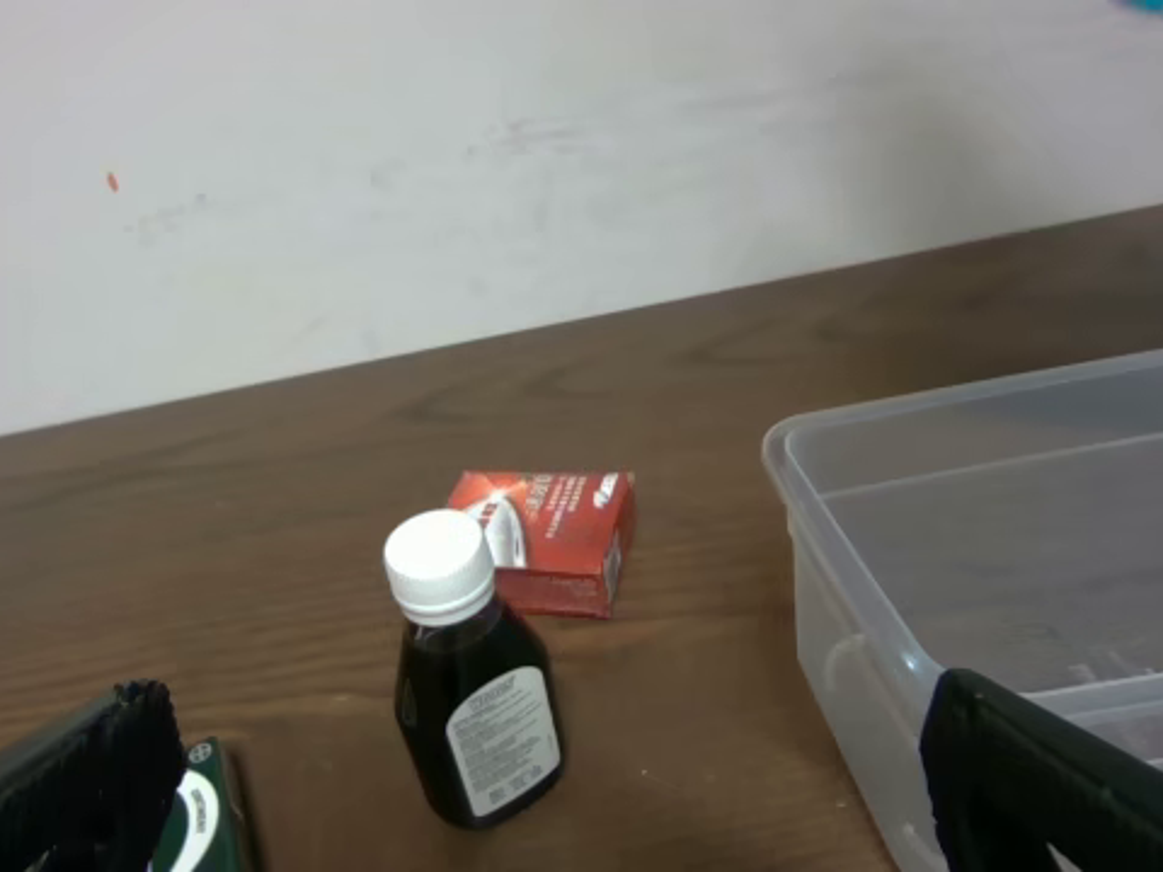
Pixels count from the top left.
1. The red box at pixel (556,517) stays put; to reach it, must the white cap at pixel (437,548) move farther from the camera or closer to it?
Farther.
2. Would a finger opening of 0.05 meters be wide enough for the white cap at pixel (437,548)? (Y/N)
Y.
